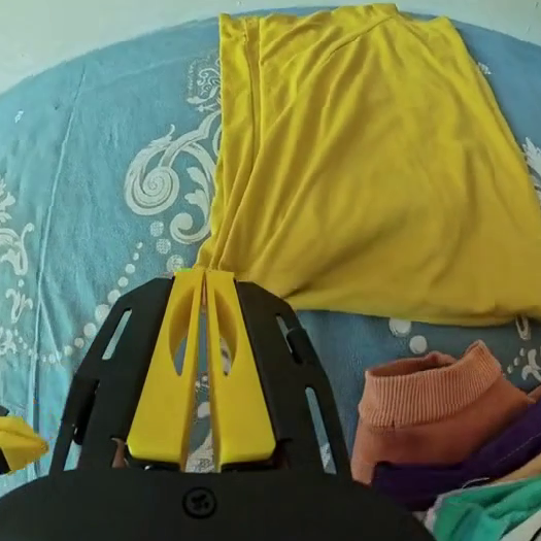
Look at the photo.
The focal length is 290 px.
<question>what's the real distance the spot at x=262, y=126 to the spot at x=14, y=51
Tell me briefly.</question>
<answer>59.5 cm or so.</answer>
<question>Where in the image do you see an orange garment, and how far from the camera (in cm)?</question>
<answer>x=425, y=395, 16.4 cm</answer>
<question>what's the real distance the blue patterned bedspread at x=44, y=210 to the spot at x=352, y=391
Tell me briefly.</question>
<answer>approx 41.6 cm</answer>
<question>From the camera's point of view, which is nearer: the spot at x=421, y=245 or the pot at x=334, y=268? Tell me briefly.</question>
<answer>This photo doesn't show any pot.</answer>
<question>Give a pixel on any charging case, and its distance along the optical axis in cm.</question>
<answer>I can't spot any charging case.</answer>
